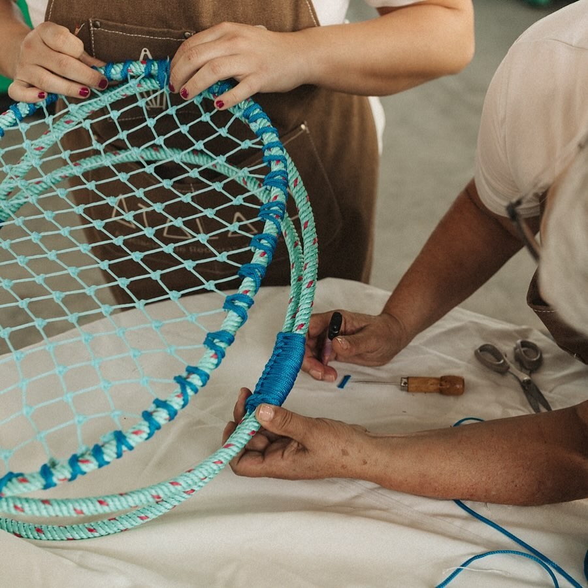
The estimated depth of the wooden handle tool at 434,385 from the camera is 115.0 centimetres.
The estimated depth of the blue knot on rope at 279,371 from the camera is 98.4 centimetres.
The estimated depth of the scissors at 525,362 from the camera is 118.1 centimetres.
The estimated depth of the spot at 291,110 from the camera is 123.9 centimetres.
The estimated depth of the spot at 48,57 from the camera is 109.3 centimetres.
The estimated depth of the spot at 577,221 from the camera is 81.9 centimetres.
